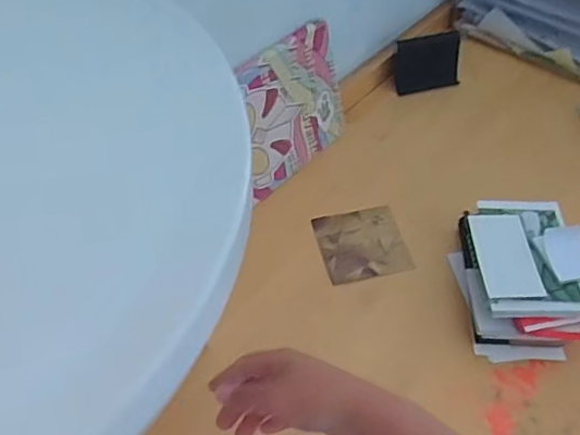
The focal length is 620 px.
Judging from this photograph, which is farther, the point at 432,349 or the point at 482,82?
the point at 482,82

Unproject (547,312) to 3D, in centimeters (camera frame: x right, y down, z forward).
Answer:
(24.7, 9.1, 58.1)

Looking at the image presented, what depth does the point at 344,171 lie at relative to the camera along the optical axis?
78.7cm

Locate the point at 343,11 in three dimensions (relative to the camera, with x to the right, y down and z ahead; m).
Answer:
(0.082, -0.316, 0.945)

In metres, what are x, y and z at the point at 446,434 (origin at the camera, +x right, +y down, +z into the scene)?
(0.091, 0.127, 0.357)

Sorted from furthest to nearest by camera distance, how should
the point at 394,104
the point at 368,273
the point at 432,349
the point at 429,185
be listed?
the point at 394,104 → the point at 429,185 → the point at 368,273 → the point at 432,349

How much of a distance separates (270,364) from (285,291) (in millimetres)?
249

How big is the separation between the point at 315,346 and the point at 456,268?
7.23 inches

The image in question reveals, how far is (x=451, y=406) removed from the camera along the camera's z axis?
1.907 feet

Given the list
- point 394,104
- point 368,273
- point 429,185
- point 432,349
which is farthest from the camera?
point 394,104

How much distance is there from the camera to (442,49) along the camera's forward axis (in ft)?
2.867

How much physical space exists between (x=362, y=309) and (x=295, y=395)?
0.873 ft

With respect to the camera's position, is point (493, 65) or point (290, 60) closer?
point (290, 60)

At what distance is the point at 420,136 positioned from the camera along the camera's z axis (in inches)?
32.63

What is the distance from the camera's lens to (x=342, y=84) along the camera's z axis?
33.97 inches

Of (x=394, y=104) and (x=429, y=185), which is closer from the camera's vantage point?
(x=429, y=185)

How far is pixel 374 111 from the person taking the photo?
860 mm

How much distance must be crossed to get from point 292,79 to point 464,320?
1.119ft

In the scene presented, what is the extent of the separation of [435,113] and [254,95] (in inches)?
11.54

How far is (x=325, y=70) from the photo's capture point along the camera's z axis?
2.524 feet

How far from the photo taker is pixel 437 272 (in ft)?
2.266

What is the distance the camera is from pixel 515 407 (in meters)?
0.581

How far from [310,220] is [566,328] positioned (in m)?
0.304
